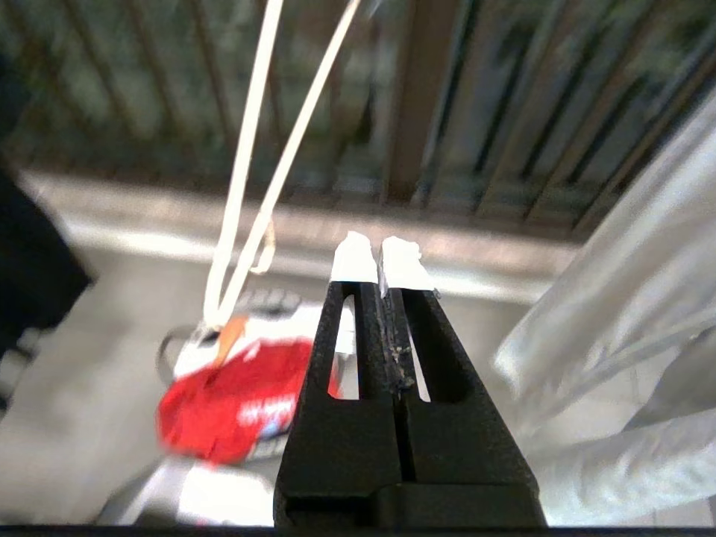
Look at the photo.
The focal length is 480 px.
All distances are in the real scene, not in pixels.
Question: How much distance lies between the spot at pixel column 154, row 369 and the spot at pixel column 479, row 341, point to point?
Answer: 95 cm

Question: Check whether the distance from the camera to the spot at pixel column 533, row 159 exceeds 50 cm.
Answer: yes

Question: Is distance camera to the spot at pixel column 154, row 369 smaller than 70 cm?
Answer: no

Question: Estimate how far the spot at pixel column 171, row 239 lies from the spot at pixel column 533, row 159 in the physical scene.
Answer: 104 cm

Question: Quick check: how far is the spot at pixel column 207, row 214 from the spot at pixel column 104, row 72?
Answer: 43 cm

